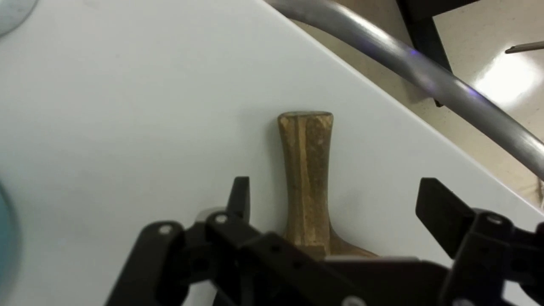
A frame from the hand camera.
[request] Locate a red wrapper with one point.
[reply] This image doesn't seem to have a red wrapper in it.
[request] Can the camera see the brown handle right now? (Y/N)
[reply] Y
